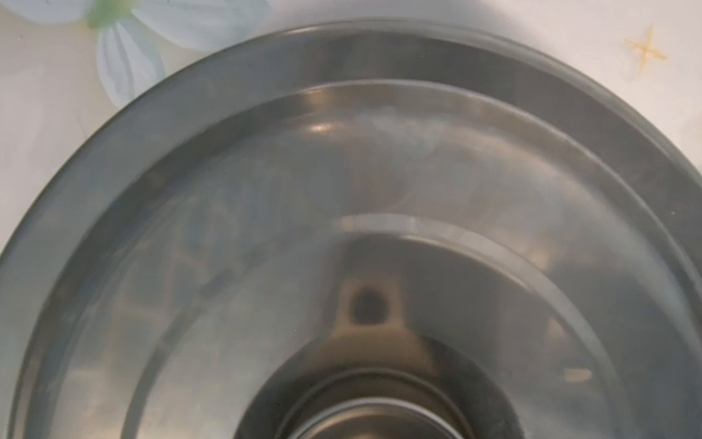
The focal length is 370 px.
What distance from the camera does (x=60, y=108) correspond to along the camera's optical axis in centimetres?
20.1

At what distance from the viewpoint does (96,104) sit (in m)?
0.202

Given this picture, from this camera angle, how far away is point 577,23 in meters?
0.235

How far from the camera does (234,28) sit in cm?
21.4

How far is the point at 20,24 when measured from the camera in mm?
205

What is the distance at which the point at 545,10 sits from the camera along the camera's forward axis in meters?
0.234

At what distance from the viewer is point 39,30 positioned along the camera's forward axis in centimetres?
20.5

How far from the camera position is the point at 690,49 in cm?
24.3

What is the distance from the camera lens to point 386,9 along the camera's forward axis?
22.4 cm

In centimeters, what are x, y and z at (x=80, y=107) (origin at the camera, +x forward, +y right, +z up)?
(20.1, -13.1, 4.9)

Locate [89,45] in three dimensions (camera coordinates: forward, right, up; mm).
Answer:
(206, -127, 77)
